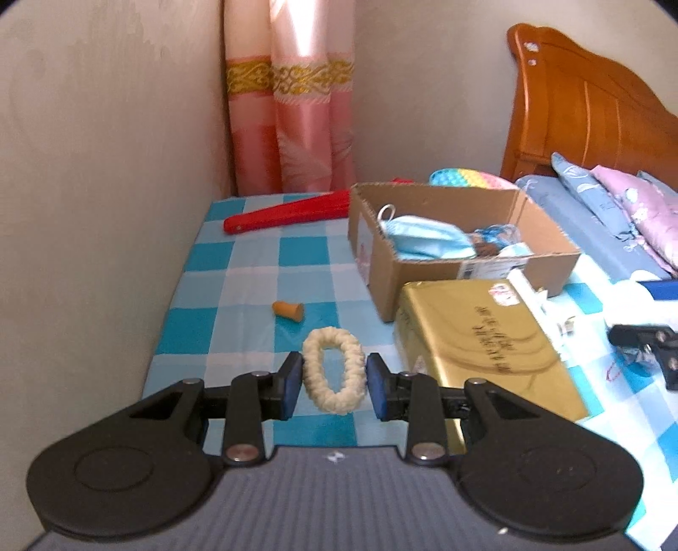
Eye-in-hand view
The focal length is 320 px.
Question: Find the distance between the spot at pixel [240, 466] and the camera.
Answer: The estimated depth of the spot at pixel [240, 466] from the camera is 54 mm.

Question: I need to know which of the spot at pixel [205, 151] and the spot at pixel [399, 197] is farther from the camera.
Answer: Comparing the spot at pixel [399, 197] and the spot at pixel [205, 151], the more distant object is the spot at pixel [205, 151].

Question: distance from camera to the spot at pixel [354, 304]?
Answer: The depth of the spot at pixel [354, 304] is 281 mm.

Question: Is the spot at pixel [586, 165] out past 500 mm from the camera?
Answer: yep

